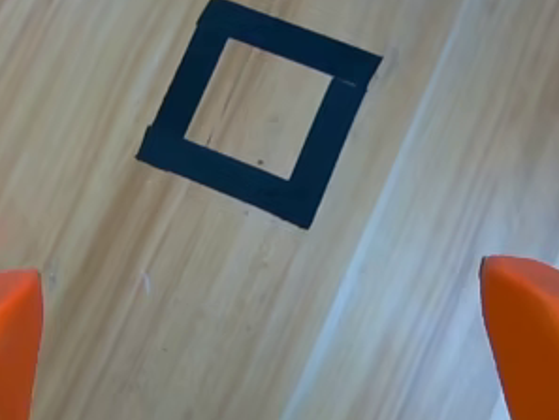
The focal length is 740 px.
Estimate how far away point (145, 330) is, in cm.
39.4
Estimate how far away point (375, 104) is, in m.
0.39
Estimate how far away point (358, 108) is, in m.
0.39
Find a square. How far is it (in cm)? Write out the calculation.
Pixel: (296, 196)
Endpoints: (176, 73), (343, 143)
Span in the image = √((343 − 176)² + (143 − 73)²) = 181 px
Actual span ≈ 10.0 cm
Depth = focal length × actual span ÷ span in the image = 740 × 10.0 ÷ 181 = 40.9 cm
